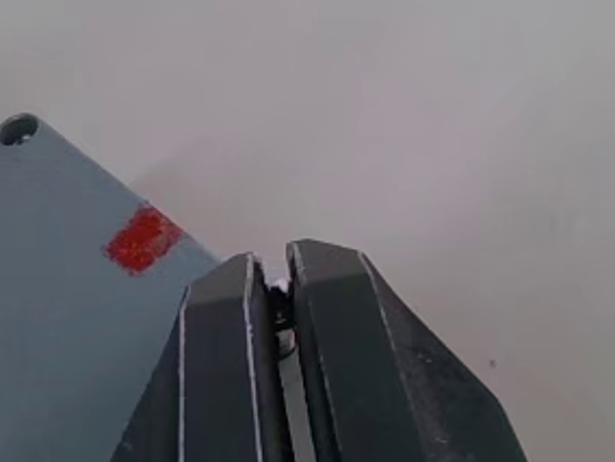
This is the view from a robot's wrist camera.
Looking at this photo, what's the depth of pixel (432, 365)?
Answer: Around 74 mm
Looking at this photo, what's the depth of pixel (44, 343)?
Answer: Around 116 mm
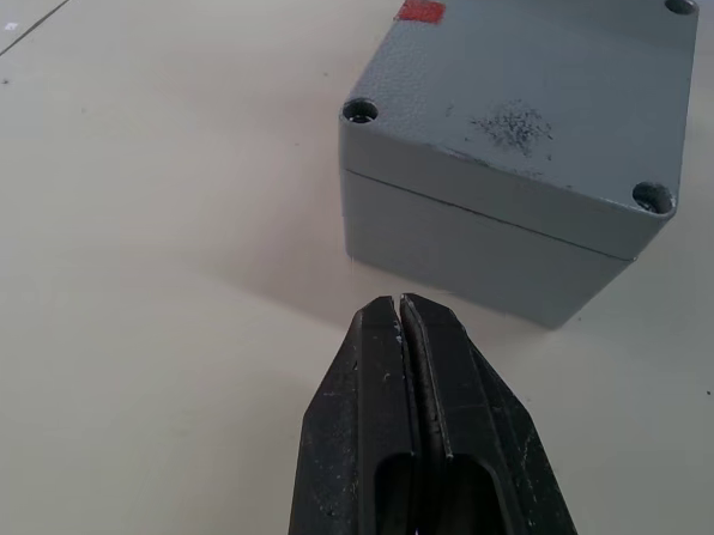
Looking at this photo, what's the depth of pixel (453, 34)?
Answer: Around 114 mm
Looking at this photo, what's the depth of pixel (388, 306)?
Answer: Around 92 mm
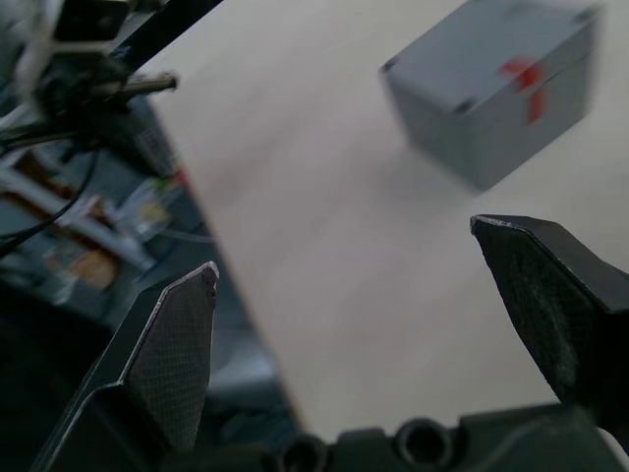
Looking at this photo, what's the depth of pixel (537, 19)?
Answer: Around 177 mm
Looking at this photo, what's the depth of pixel (502, 160)?
Answer: Around 191 mm
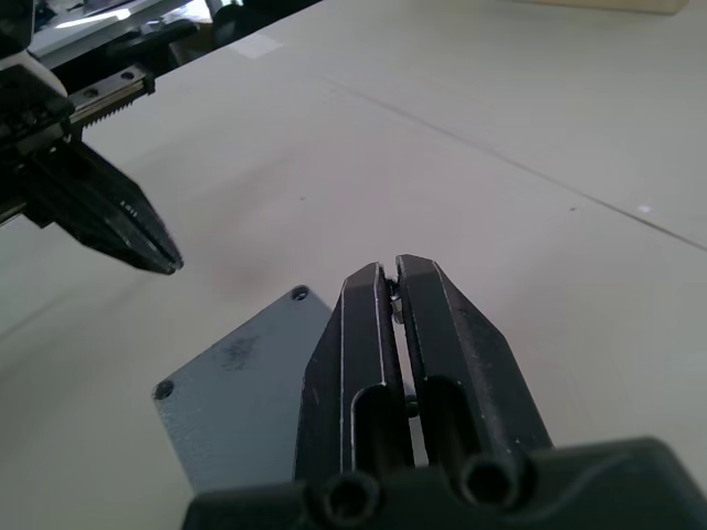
Looking at this photo, what's the depth of pixel (43, 222)?
Answer: Around 181 mm
Looking at this photo, what's the depth of pixel (409, 140)?
Answer: Around 342 mm
